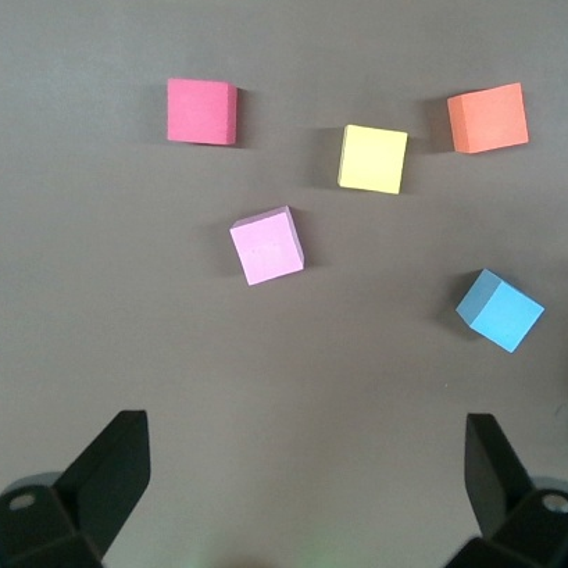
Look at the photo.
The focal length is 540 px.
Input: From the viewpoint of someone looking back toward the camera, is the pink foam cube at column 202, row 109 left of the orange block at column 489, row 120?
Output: no
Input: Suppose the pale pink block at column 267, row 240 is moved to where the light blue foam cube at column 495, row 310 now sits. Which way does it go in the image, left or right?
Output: right
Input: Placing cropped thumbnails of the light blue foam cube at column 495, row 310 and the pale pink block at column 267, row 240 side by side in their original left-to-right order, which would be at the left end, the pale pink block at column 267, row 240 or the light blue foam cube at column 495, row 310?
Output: the pale pink block
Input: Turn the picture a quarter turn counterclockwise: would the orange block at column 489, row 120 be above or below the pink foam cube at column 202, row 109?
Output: above
